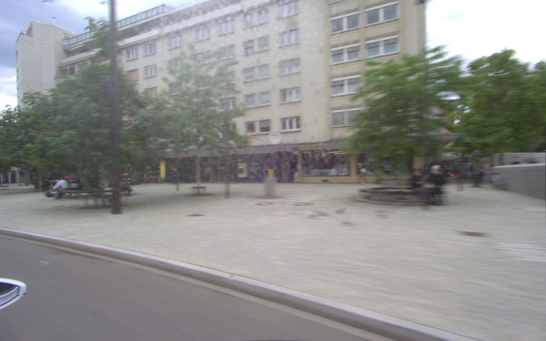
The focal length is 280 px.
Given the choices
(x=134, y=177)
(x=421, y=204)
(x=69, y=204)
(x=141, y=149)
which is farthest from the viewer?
(x=134, y=177)

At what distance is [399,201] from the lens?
12.6 metres

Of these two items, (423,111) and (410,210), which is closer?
(410,210)

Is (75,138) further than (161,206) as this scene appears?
No

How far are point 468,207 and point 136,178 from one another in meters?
31.0

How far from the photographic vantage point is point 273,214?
32.1 ft

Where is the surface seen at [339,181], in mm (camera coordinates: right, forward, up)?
(6138, 26051, -535)

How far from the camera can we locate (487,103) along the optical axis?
2426 centimetres

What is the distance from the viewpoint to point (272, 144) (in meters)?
28.0

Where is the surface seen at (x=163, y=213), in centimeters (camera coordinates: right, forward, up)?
(-425, 1083, -142)

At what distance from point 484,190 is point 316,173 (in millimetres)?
13990

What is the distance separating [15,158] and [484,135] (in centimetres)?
3884

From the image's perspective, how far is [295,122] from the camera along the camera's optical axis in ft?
91.6

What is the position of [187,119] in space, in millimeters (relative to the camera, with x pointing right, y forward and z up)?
(-5020, 16289, 3176)

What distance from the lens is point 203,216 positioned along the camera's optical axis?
10090 millimetres

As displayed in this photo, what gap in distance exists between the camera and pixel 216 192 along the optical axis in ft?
62.6

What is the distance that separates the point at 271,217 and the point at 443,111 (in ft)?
34.8

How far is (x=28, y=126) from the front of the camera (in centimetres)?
2456

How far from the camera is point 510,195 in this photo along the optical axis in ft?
45.1

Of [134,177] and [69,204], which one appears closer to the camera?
[69,204]

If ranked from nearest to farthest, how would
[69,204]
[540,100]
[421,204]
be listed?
[421,204] < [69,204] < [540,100]

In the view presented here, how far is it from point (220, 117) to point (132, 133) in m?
6.14

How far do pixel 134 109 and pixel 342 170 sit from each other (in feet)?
62.1
